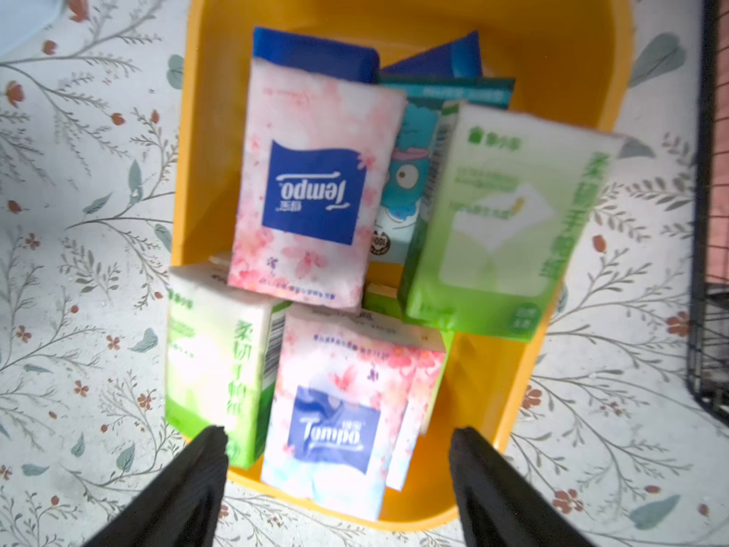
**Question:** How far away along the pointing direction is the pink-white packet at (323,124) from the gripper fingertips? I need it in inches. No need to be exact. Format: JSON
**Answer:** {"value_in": 2}

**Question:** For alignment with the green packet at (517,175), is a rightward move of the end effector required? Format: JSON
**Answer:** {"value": true}

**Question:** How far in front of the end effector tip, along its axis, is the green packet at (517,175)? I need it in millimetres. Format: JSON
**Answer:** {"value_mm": 36}

